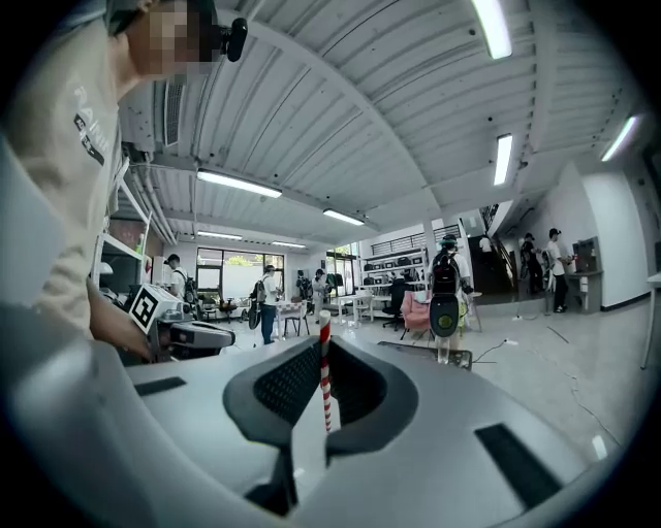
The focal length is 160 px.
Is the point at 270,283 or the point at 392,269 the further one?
the point at 392,269

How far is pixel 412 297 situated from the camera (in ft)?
9.834

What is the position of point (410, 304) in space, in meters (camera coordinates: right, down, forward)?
(1.624, 0.872, 2.897)

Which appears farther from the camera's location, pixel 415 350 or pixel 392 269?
pixel 392 269

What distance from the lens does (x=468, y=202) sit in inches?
119.55

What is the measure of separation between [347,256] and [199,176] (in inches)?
199.46

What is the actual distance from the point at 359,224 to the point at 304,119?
2622 mm

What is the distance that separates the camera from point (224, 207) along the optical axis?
9.998 ft

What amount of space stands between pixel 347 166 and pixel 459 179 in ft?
7.446

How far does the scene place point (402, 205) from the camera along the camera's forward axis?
11.577ft

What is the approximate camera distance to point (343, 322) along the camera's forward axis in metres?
4.321

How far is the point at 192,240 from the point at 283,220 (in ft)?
11.516

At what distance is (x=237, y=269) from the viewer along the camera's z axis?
17.181ft

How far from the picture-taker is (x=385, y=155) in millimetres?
1971

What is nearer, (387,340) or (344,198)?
(387,340)

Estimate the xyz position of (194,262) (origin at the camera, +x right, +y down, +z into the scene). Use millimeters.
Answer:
(-4658, 24, 4371)

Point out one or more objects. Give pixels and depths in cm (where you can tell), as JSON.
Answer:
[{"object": "cup", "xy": [444, 351], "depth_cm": 62.4}, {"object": "red-and-white striped straw", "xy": [324, 373]}]

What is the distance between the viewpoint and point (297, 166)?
7.010 feet
